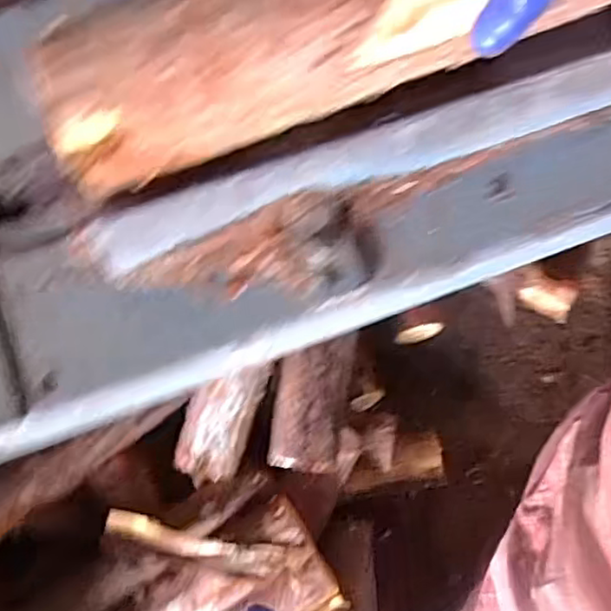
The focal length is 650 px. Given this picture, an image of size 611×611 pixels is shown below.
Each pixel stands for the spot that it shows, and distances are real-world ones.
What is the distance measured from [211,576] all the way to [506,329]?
2.753 feet

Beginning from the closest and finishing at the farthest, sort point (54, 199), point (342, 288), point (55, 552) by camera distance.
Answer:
point (342, 288) → point (54, 199) → point (55, 552)

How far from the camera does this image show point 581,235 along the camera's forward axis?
517 millimetres

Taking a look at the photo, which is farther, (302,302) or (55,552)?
(55,552)

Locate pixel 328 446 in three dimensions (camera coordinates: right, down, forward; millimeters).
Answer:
(37, 209, 925)

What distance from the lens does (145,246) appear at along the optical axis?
51.2 centimetres

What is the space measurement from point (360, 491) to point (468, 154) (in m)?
0.846

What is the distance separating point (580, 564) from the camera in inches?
18.12

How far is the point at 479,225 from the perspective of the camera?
50.5 cm

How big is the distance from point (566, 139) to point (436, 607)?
3.078 feet

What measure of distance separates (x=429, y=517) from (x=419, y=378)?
322 millimetres

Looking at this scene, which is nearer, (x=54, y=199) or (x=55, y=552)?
(x=54, y=199)

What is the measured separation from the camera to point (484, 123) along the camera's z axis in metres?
0.521

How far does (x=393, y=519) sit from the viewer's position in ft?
4.031

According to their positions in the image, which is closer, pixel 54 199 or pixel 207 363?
pixel 207 363

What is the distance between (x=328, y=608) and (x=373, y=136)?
2.496 feet

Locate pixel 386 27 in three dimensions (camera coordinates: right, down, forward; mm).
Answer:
(60, -183, 483)

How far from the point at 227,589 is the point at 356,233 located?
0.639 metres

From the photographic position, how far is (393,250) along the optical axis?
1.639 feet

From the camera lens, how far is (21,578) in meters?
0.969

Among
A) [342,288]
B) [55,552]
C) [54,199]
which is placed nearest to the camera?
[342,288]

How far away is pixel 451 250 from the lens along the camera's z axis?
49.9cm

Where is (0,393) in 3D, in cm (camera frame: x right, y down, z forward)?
(-21.0, 6.7, 48.3)
